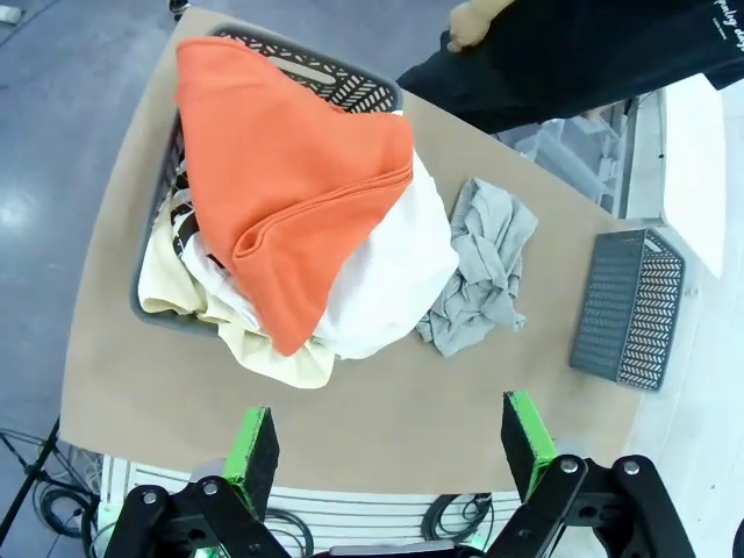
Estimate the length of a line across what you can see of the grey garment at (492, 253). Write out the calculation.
True span ≈ 24.2 cm
Edges: (463, 347), (511, 196)
Apparent span = √((511 − 463)² + (347 − 196)²) = 158 px
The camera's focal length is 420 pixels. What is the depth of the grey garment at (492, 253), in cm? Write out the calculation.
Distance = focal length × true span / apparent span = 420 × 24.2 / 158 = 64.3 cm
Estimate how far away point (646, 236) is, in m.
0.657
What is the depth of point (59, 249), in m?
1.082
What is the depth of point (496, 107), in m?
0.910
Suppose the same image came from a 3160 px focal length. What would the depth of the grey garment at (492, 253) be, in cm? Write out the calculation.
Distance = focal length × true span / apparent span = 3160 × 24.2 / 158 = 484.0 cm
